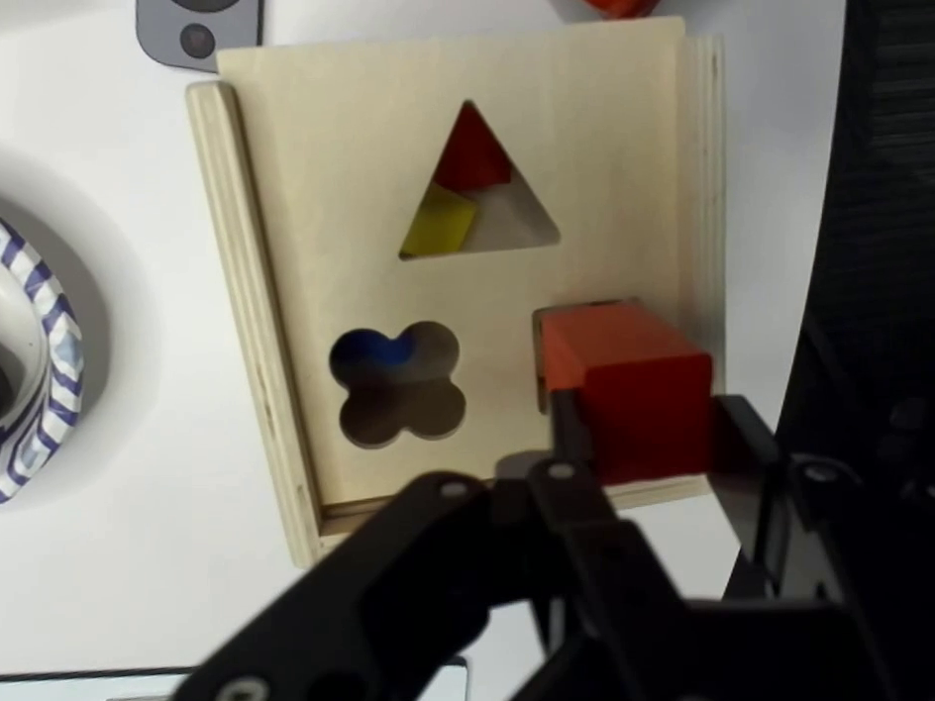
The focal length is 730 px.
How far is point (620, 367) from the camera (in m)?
0.161
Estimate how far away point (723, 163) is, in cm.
20.5
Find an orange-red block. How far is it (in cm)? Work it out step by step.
Pixel: (621, 357)
Edge pixels: (577, 397), (710, 382)
Size in the image = sqrt((710 - 577)**2 + (397 - 382)**2) = 134 px
Real size ~ 3.0 cm
Distance = focal length * real size / size in the image = 730 * 3.0 / 134 = 16.3 cm
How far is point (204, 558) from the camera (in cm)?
36.5
